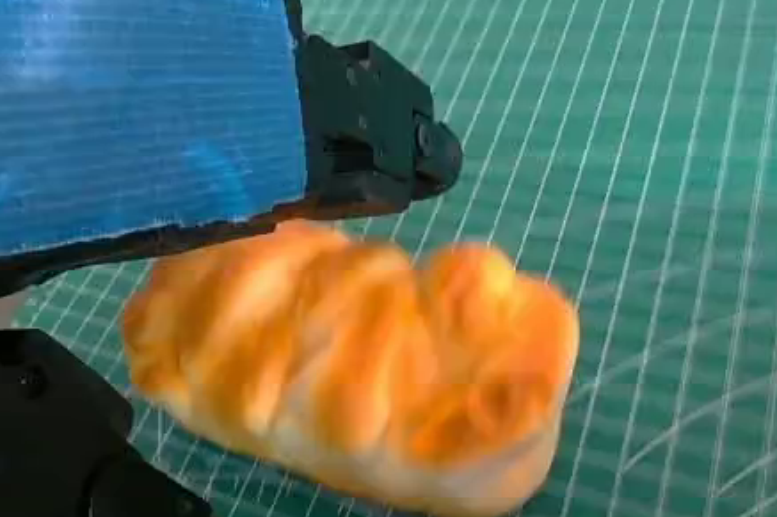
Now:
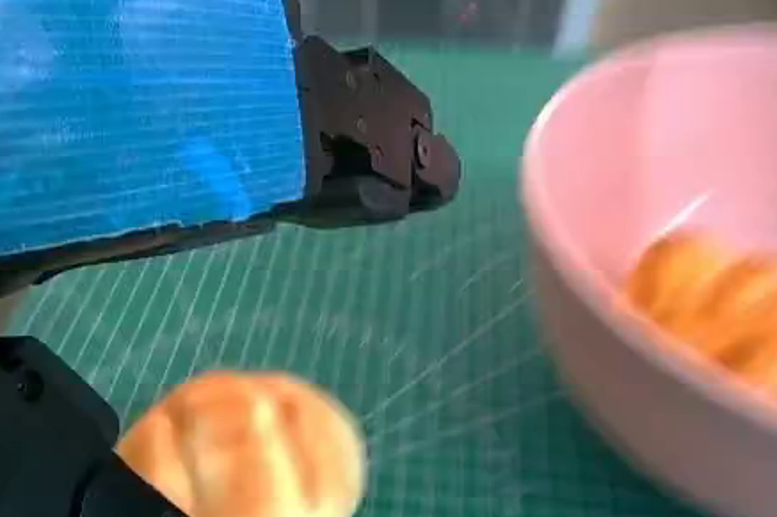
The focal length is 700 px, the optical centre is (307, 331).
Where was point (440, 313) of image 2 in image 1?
[577, 516]
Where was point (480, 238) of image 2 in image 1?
[696, 344]
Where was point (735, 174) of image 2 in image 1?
out of view
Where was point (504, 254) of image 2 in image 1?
[738, 388]
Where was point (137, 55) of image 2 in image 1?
moved
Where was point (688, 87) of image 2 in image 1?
out of view
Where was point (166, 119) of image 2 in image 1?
moved
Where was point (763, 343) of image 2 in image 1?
out of view
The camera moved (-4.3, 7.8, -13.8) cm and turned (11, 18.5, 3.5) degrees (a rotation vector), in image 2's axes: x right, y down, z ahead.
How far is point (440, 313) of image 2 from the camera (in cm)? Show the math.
Same point in image 1: (577, 516)
Lens distortion: small
With the camera's turn undone = (577, 516) rotated by (-11, -18.5, -3.5) degrees = (362, 640)
Shift in y = 640 - 313 = 327 px
Pixels from centre = 640 - 331 = 309 px
Depth = (focal length * move down - pixels from centre * move ahead) / shift = (700 * 7.8 - 309 * (-13.8)) / 327 = (5460 - (-4264.2)) / 327 = 9724.2 / 327 = 29.7 cm
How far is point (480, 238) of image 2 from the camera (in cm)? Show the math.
Same point in image 1: (696, 344)
Lens distortion: small
With the camera's turn undone = (696, 344) rotated by (-11, -18.5, -3.5) degrees = (445, 457)
Shift in y = 457 - 238 = 219 px
Pixels from centre = 457 - 331 = 126 px
Depth = (focal length * move down - pixels from centre * move ahead) / shift = (700 * 7.8 - 126 * (-13.8)) / 219 = (5460 - (-1738.8)) / 219 = 7198.8 / 219 = 32.9 cm
